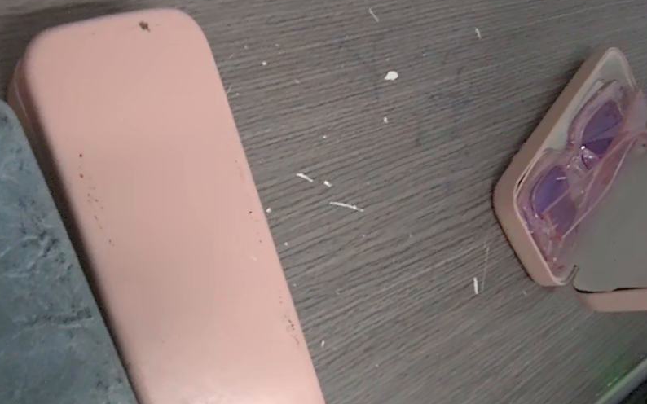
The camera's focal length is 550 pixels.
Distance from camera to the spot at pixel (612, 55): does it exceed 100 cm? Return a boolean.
false
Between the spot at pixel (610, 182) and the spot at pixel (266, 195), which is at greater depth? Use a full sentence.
Of the spot at pixel (610, 182) and the spot at pixel (266, 195), the more remote from the camera is the spot at pixel (610, 182).
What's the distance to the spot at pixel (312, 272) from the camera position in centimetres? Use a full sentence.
From where the picture was taken, the spot at pixel (312, 272) is about 25.1 cm away.
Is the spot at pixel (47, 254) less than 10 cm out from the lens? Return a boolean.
false
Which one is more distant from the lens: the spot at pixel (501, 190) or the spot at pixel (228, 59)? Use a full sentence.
Measured from the camera, the farther of the spot at pixel (501, 190) and the spot at pixel (228, 59) is the spot at pixel (501, 190).
